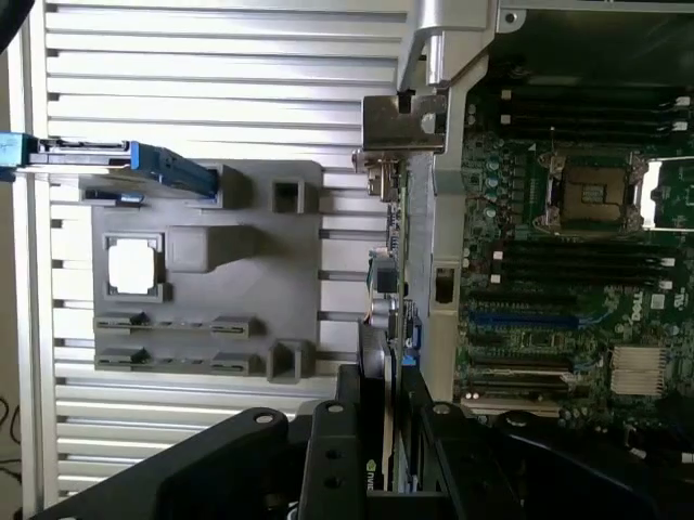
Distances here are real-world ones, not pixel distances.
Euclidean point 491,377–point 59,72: 50.1 cm
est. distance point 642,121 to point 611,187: 6.1 cm
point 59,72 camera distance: 40.4 cm
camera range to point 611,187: 37.2 cm
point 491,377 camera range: 39.3 cm
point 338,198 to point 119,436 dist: 32.9 cm
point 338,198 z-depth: 40.5 cm
